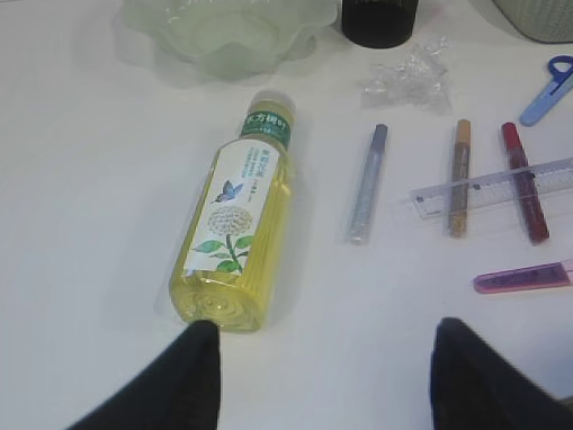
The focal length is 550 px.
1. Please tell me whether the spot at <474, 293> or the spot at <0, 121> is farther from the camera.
The spot at <0, 121>.
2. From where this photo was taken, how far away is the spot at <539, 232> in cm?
42.5 cm.
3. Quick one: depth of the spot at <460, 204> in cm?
44.1 cm.
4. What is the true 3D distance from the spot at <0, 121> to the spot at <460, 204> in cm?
41.9 cm.
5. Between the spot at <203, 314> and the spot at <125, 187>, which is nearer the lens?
The spot at <203, 314>.
